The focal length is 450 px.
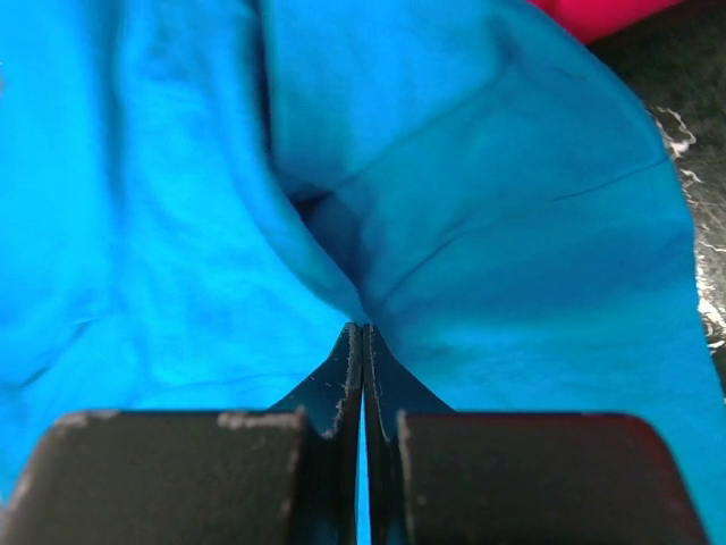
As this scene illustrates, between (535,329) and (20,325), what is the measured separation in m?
0.333

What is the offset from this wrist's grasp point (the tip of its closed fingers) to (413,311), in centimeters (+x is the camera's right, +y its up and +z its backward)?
(1.9, 0.7, -1.8)

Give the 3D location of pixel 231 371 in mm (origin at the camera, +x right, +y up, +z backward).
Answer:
(-66, -46, -216)

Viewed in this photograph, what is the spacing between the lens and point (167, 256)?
0.698 feet

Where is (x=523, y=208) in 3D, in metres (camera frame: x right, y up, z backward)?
(0.049, 0.022, -0.140)

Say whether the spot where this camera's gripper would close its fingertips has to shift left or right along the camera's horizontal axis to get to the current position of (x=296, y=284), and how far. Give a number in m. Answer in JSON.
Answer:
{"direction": "left", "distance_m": 0.026}

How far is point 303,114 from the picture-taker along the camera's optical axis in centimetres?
14.9

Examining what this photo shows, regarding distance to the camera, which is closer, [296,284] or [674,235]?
[674,235]

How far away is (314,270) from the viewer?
164 millimetres

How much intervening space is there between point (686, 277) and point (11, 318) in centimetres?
38.6

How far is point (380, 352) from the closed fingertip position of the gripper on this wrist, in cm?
3.4

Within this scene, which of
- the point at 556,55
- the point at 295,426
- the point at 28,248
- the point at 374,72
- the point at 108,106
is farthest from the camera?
the point at 28,248

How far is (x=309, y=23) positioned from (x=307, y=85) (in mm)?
18

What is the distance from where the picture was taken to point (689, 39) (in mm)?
113

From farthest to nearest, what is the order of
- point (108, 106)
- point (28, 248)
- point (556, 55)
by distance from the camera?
point (28, 248), point (108, 106), point (556, 55)

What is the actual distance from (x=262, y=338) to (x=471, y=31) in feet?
0.479

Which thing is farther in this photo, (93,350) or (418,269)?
(93,350)

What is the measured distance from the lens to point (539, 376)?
153mm

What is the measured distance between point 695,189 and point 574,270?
1.51 inches

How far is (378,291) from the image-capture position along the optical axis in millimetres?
172

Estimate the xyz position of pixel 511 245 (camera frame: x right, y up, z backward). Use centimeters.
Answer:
(4.7, 1.0, -14.5)

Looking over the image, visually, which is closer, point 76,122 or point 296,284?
point 296,284

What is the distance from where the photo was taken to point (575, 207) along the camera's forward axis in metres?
0.133

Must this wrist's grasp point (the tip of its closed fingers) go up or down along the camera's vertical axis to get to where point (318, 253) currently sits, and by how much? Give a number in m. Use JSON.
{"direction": "up", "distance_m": 0.028}

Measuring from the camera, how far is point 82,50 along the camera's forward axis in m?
0.179

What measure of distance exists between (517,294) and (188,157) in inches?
5.46

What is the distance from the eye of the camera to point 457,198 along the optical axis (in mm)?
148
